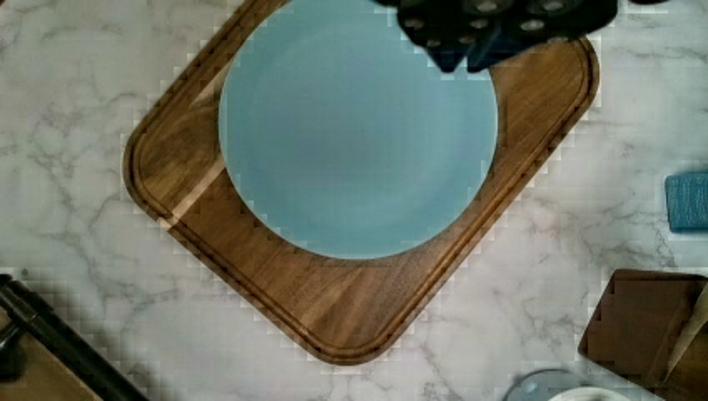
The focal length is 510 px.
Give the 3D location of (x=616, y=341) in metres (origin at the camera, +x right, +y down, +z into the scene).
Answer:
(0.214, 0.123, 0.433)

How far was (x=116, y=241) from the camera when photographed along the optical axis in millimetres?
497

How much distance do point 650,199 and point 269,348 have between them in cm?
38.6

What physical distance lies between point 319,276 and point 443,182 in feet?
0.47

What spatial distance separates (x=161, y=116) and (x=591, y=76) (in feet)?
1.35

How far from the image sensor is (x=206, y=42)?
0.51 meters

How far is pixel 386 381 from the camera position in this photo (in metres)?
0.48

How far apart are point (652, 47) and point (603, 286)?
23.6cm

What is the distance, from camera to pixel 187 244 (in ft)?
1.60

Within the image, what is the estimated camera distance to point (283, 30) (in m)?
0.48

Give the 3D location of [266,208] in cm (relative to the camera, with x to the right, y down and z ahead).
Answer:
(-8.7, 1.2, 46.7)

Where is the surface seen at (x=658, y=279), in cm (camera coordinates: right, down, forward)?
(24.5, 7.0, 42.7)

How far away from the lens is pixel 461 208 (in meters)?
0.46

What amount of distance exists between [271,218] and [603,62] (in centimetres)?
35.2

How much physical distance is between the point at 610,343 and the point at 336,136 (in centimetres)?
30.0

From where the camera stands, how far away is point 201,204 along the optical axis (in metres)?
0.49

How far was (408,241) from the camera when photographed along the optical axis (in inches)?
18.10

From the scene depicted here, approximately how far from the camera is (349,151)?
481 mm
